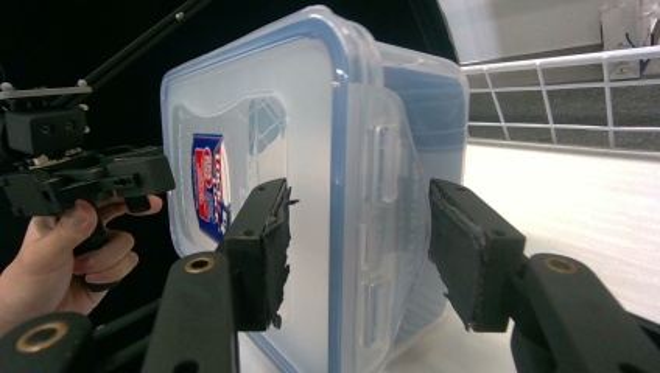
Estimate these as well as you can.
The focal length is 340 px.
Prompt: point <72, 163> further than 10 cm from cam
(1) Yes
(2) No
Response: (1) Yes

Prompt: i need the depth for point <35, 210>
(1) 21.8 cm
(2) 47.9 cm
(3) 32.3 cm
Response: (1) 21.8 cm

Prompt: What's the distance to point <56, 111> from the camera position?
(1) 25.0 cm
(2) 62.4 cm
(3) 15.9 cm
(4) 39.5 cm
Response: (1) 25.0 cm

